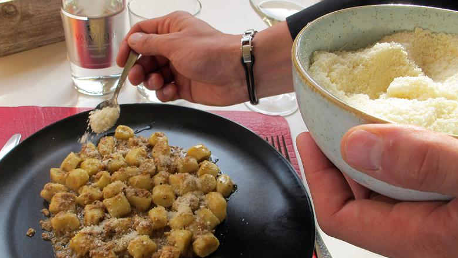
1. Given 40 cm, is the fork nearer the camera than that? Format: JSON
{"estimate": false}
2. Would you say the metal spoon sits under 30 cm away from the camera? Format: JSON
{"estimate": false}
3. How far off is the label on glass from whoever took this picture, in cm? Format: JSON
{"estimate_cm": 69.6}
